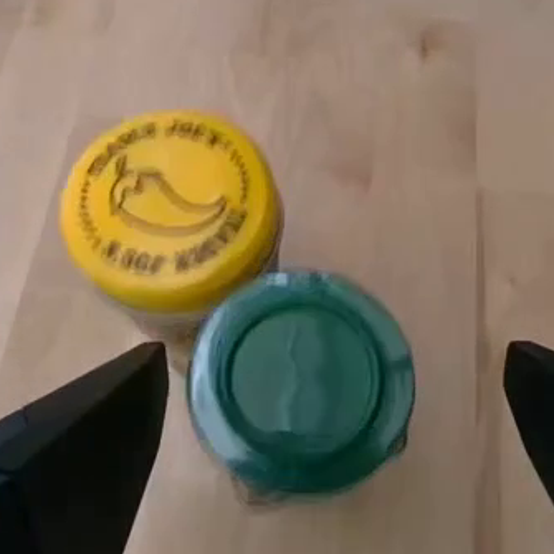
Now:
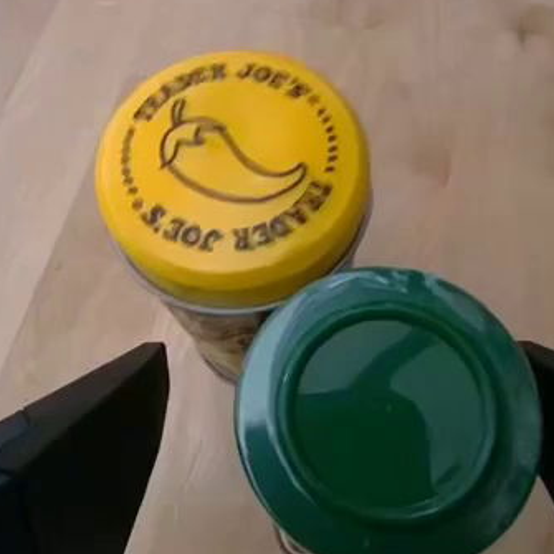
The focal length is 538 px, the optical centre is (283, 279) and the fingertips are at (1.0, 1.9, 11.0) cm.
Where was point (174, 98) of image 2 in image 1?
[117, 154]
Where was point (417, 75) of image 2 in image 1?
[335, 94]
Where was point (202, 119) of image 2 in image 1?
[141, 169]
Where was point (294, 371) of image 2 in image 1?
[228, 357]
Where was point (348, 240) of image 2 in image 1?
[266, 252]
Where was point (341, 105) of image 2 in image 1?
[249, 145]
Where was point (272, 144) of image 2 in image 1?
[197, 184]
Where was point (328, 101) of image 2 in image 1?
[239, 144]
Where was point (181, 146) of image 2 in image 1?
[126, 192]
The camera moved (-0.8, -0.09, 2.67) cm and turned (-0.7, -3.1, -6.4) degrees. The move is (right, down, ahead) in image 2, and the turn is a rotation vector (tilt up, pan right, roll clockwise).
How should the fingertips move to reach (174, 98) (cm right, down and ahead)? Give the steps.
In image 1: (117, 154)
Lens distortion: small
With the camera's turn undone = (117, 154) rotated by (0.7, 3.1, 6.4) degrees = (163, 133)
Disparity in y = 133 − 98 = 35 px
Pixels from centre = 133 − 279 = -146 px
Depth = (focal length × move down − pixels from centre × move ahead) ÷ disparity = (538 × (-0.09) − (-146) × 2.67) ÷ 35 = (-48.42 − (-389.82)) ÷ 35 = 341.4 ÷ 35 = 9.8 cm
Right of the camera = (x − centre x) × depth ÷ focal length = (174 − 283) × 9.8 ÷ 538 = -2.0 cm
Down from the camera = (y − centre y) × depth ÷ focal length = (98 − 279) × 9.8 ÷ 538 = -3.3 cm
Offset = (right, down, depth) − fingertips = (-2.0, -3.3, 9.8) − (1.0, 1.9, 11.0) = (-3.0, -5.2, -1.2) cm
Would the fingertips close on that exact spot? no
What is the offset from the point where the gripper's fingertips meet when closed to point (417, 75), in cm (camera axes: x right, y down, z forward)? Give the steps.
In image 1: (335, 94)
Lens distortion: small
With the camera's turn undone = (335, 94) rotated by (0.7, 3.1, 6.4) degrees = (386, 94)
Disparity in x = 386 − 417 = -31 px
Pixels from centre = 386 − 283 = 103 px
Depth = (focal length × move right − pixels from centre × move ahead) ÷ disparity = (538 × (-0.8) − 103 × 2.67) ÷ (-31) = (-430.4 − 275.01) ÷ (-31) = -705.41 ÷ (-31) = 22.8 cm
Right of the camera = (x − centre x) × depth ÷ focal length = (417 − 283) × 22.8 ÷ 538 = 5.7 cm
Down from the camera = (y − centre y) × depth ÷ focal length = (75 − 279) × 22.8 ÷ 538 = -8.6 cm
Offset = (right, down, depth) − fingertips = (5.7, -8.6, 22.8) − (1.0, 1.9, 11.0) = (4.7, -10.5, 11.8) cm
Would the fingertips close on that exact spot? no
